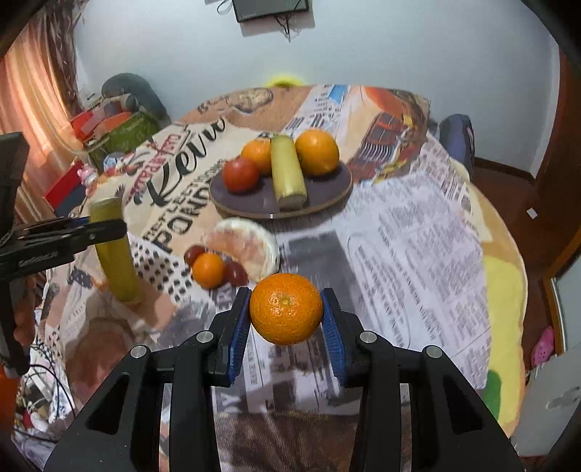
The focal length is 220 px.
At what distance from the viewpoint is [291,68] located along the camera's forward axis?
1.021 meters

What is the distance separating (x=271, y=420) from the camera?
0.127m

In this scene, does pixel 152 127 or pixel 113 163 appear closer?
pixel 113 163

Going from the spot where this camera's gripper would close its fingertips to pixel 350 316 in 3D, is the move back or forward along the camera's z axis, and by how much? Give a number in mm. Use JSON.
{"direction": "back", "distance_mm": 35}

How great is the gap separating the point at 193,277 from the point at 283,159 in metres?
0.171

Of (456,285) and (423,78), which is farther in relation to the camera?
(423,78)

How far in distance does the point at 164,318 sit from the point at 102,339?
0.086 m

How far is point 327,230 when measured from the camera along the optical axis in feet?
0.810

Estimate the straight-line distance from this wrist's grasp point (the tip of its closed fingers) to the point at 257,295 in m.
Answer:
0.028

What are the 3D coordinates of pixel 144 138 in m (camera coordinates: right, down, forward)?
(-1.019, -0.747, 1.282)

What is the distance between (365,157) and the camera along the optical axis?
333 mm

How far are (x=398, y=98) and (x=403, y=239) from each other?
43.1 cm

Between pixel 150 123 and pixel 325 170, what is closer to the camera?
pixel 325 170

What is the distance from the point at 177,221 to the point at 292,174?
0.173m

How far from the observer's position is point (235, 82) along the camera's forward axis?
1.131 meters

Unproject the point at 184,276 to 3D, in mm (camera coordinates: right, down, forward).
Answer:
(-108, 40, 226)

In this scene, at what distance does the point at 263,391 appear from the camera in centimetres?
14.5

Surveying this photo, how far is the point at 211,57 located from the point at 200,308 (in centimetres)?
149.0

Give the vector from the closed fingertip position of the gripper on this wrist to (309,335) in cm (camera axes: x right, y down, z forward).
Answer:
(1.1, 0.9, -2.8)

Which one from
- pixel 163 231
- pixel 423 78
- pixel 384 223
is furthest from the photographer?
pixel 423 78

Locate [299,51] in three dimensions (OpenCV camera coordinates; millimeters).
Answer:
(84, -1066, 930)

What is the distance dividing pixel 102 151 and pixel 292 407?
1768 mm

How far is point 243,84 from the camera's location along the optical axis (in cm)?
113.9

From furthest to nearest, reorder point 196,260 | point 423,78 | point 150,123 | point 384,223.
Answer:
point 150,123 > point 423,78 > point 384,223 > point 196,260

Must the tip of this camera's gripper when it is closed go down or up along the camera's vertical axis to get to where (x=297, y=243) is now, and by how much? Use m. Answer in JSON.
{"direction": "up", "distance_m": 0.034}

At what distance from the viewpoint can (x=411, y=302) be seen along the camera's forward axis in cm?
17.2

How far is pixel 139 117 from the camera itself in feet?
3.893
